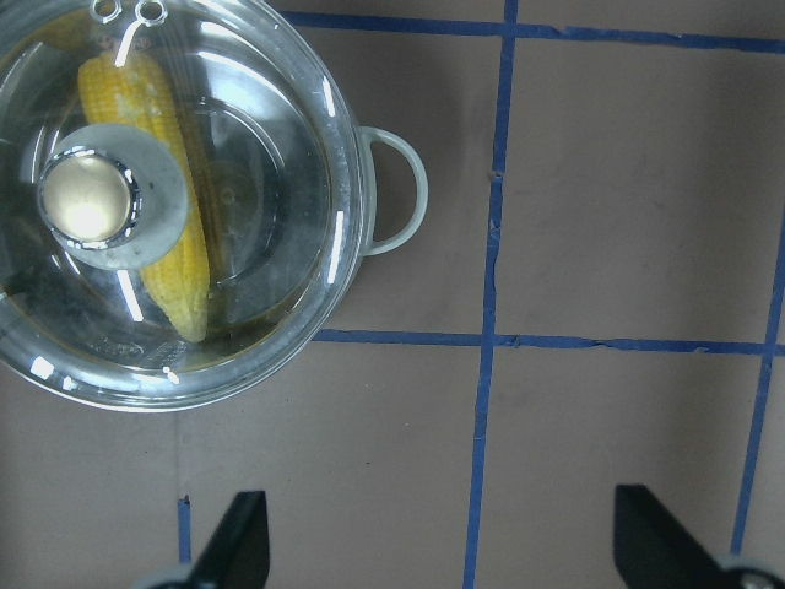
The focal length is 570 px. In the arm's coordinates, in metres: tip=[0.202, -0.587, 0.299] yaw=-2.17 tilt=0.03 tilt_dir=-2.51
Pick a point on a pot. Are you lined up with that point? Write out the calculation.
Pot: at (126, 147)
Spot straight below the gripper: (401, 330)
Gap right in the image: about -0.131 m
Gap up in the image: about 0.117 m
Image right, in the arm's axes = (cos(yaw), sin(yaw)) = (cos(-2.17), sin(-2.17)) = (-0.564, -0.826)
Image up, in the arm's axes = (-sin(yaw), cos(yaw)) = (0.826, -0.564)
Move = gap right * image right + gap up * image up = -0.131 * (-0.564, -0.826) + 0.117 * (0.826, -0.564) = (0.171, 0.042) m
New position = tip + move = (0.202, -0.587) + (0.171, 0.042) = (0.373, -0.545) m
Distance to move = sqrt(0.171^2 + 0.042^2) = 0.176 m
Lined up (within 0.02 m)? 0.176 >= 0.02, so no
